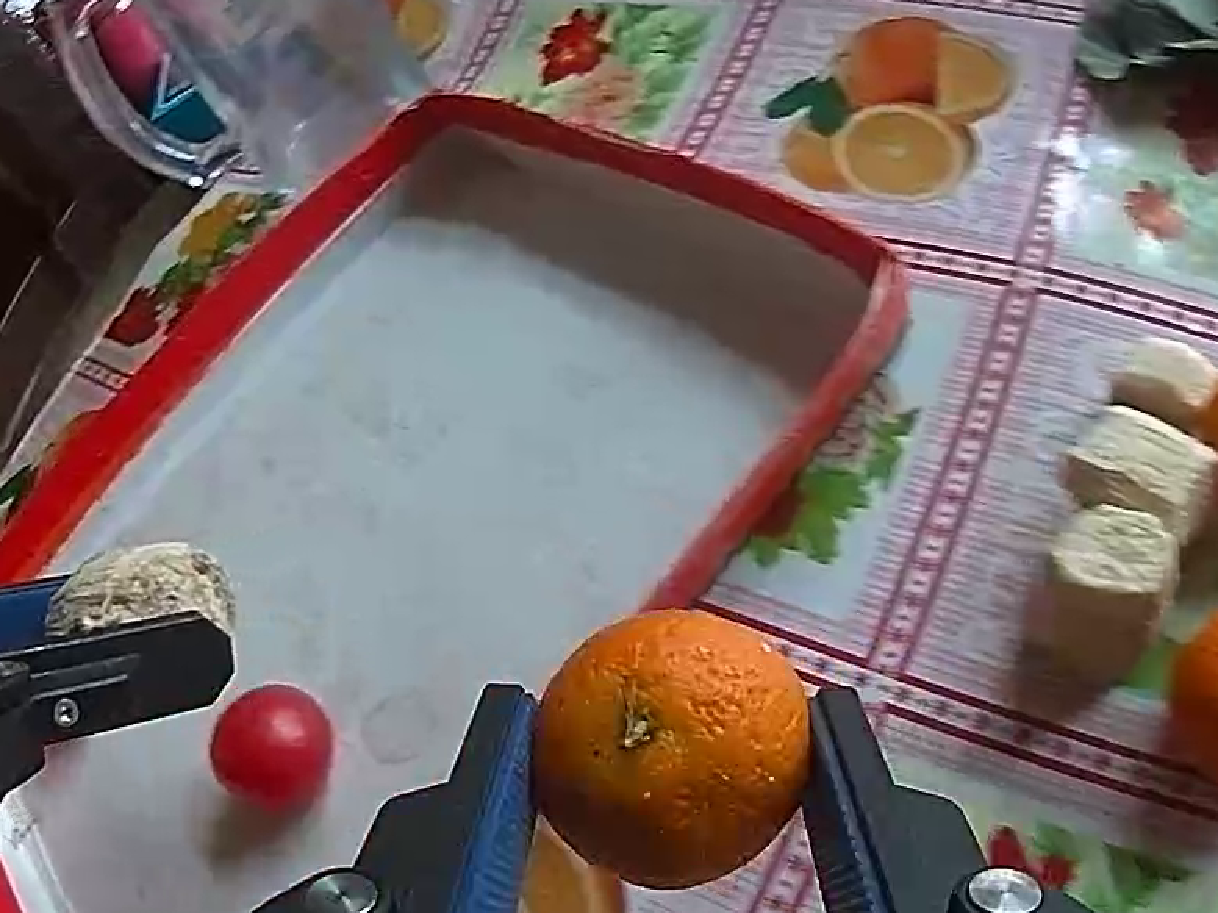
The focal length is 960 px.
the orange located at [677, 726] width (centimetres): 3.2
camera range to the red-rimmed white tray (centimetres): 28.1
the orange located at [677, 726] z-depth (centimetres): 10.5
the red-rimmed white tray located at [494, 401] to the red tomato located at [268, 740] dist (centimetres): 11.9
